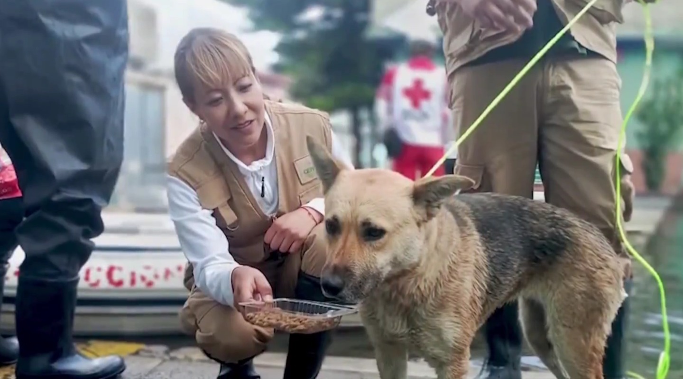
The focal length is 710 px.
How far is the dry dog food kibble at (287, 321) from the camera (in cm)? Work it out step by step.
Edges: (245, 315), (336, 326)
Actual size: about 22.5 cm
Size in the image = sqrt((336 - 245)^2 + (326 - 315)^2) = 92 px
Depth = focal length * actual size / size in the image = 710 * 22.5 / 92 = 173.6 cm
